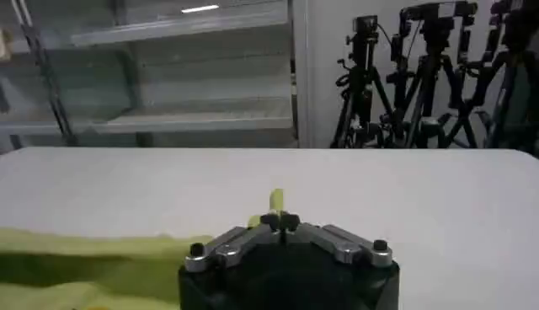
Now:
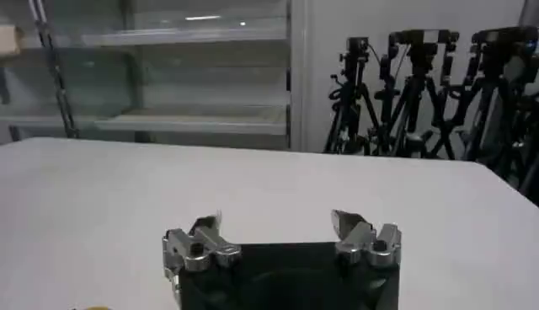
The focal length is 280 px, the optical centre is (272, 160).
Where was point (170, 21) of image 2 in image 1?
[164, 14]
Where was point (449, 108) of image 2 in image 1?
[467, 87]
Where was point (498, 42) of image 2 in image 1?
[523, 10]
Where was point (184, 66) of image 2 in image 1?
[181, 61]
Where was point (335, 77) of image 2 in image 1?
[342, 61]
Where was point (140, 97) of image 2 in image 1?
[138, 96]
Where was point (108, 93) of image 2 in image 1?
[104, 95]
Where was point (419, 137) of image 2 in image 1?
[436, 121]
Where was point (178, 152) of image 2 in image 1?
[177, 156]
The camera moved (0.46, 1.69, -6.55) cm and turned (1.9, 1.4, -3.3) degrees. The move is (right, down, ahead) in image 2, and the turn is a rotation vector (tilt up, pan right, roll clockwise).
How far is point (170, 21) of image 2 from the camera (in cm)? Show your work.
Same point in image 1: (164, 14)
Lens distortion: small
Corrected for the turn = (164, 14) rotated by (-1.9, -1.4, 3.3) degrees = (166, 18)
Shift in x = 166 - 170 = -4 px, too small to triangulate
Estimated depth ≈ 143.1 cm
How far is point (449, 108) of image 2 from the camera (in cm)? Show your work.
Same point in image 1: (467, 87)
Lens distortion: small
Corrected for the turn = (467, 87) rotated by (-1.9, -1.4, 3.3) degrees = (459, 109)
Shift in x = 459 - 449 = 10 px
Pixels from centre = 459 - 272 = 187 px
Depth = (focal length · move right - pixels from centre · move ahead) / shift = (280 · 0.46 - 187 · (-6.55)) / 10 = (128.8 - (-1224.85)) / 10 = 1353.65 / 10 = 135.4 cm
